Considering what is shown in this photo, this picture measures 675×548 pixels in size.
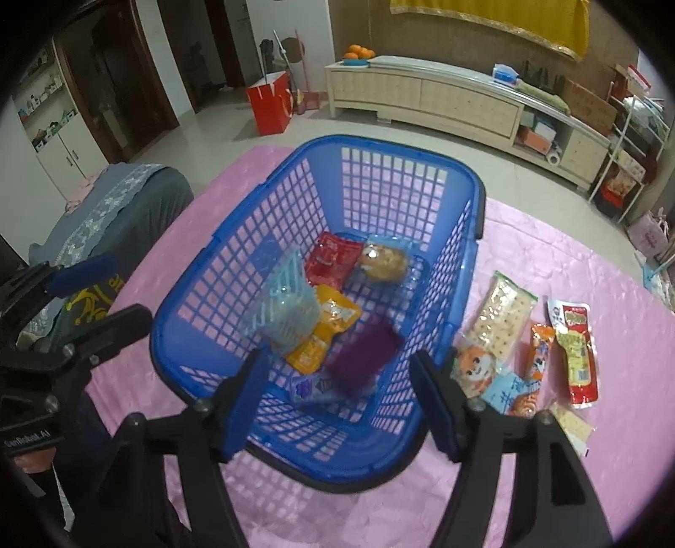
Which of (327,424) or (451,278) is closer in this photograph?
(451,278)

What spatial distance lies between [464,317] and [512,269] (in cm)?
10.5

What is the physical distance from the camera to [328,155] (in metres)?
0.241

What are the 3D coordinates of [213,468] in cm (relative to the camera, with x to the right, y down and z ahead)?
(-3.1, 4.6, 4.7)

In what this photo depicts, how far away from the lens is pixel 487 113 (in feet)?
3.092

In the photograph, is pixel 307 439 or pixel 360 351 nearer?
pixel 307 439

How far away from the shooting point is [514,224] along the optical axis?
1.020 feet

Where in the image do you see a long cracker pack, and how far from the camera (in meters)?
(501, 316), 0.235 meters

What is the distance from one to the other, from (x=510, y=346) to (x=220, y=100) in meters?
3.243

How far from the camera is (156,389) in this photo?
235mm

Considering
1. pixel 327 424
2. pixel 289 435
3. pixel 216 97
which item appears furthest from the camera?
pixel 216 97

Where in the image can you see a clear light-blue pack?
(291, 312)

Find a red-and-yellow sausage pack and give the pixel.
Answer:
[576, 354]

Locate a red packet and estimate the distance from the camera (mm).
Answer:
(333, 257), 294 mm

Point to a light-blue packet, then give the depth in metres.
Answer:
(512,392), 0.168 metres

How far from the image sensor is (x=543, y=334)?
0.667 ft

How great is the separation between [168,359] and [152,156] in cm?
241.7

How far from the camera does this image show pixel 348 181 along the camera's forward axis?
26.5 centimetres

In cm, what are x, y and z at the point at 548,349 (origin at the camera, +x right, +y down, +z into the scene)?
(21.6, 6.5, 19.5)

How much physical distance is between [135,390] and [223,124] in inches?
82.28

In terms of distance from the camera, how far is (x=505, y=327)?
0.229 m

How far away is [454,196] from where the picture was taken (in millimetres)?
208

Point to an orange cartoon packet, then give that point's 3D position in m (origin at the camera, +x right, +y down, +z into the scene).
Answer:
[474,366], at (0.111, 0.066, 0.183)
